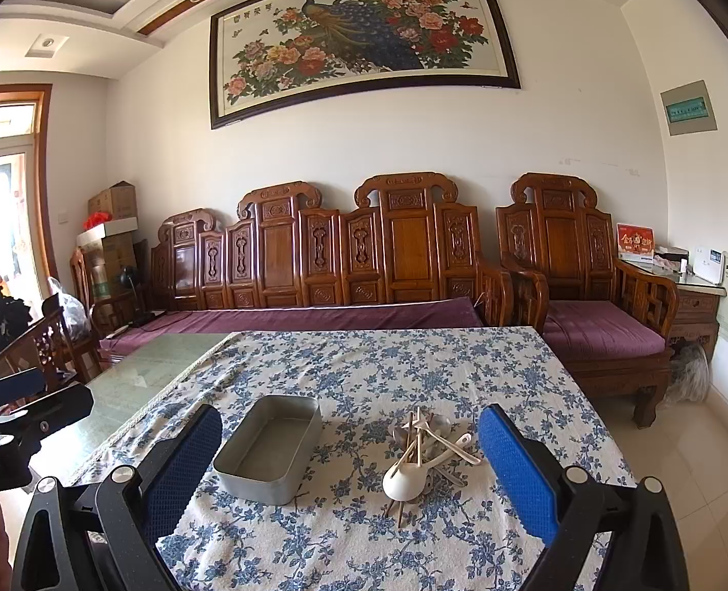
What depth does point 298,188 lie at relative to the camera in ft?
5.343

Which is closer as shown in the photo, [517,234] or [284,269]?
[517,234]

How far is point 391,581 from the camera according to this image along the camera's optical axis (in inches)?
9.41

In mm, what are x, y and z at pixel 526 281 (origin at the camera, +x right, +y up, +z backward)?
(597, 59, -1050)

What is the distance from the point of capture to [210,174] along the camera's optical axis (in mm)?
1736

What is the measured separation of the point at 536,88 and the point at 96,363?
10.081ft

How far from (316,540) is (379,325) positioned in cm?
100.6

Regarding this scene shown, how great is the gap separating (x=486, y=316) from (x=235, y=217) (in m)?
1.511

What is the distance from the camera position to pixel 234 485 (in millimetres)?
356

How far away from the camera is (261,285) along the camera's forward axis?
67.92 inches

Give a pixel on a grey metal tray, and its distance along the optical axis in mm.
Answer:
[271,449], 476 mm

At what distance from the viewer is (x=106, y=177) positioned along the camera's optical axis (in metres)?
1.878

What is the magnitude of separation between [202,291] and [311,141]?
1129 mm

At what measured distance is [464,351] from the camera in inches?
30.29

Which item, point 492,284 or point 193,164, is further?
point 193,164

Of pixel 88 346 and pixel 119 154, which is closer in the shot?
pixel 88 346

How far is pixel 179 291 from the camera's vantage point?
1.860 metres

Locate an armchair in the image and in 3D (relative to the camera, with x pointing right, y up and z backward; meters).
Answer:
(593, 293), at (1.213, 0.037, -1.342)

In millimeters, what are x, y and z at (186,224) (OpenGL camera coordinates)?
(-1162, 493, -1807)
